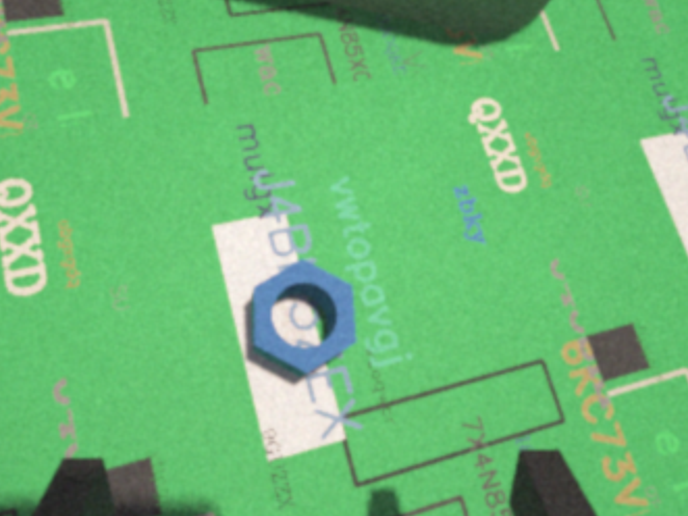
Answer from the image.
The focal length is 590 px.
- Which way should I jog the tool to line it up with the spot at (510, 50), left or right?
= right
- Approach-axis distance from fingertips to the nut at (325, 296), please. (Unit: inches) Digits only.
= 3.2
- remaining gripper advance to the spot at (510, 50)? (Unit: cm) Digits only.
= 17.3
